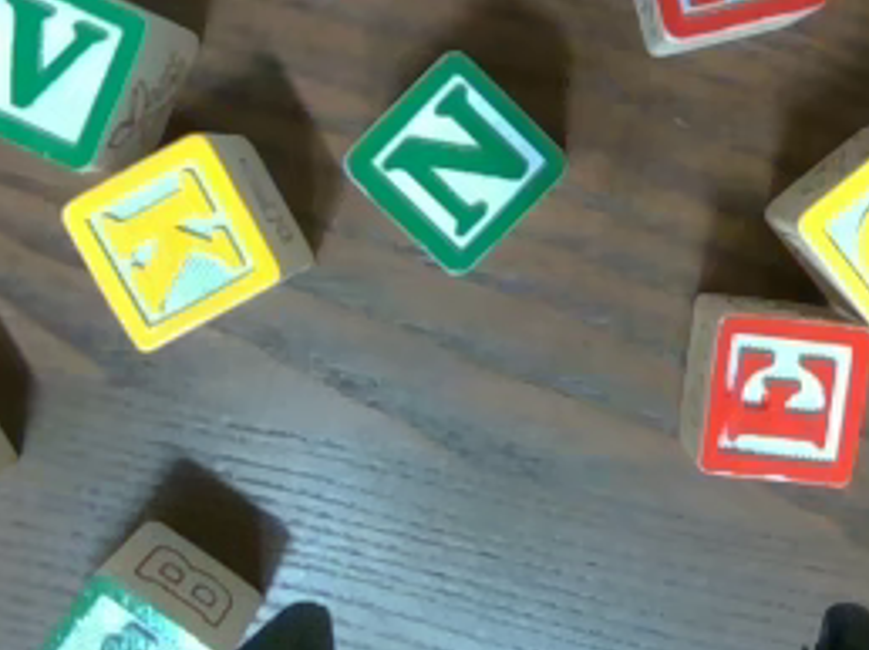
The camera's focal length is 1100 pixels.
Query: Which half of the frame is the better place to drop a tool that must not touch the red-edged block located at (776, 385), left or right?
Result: left
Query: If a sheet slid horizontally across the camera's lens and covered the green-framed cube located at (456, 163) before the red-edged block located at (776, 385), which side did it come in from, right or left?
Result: left
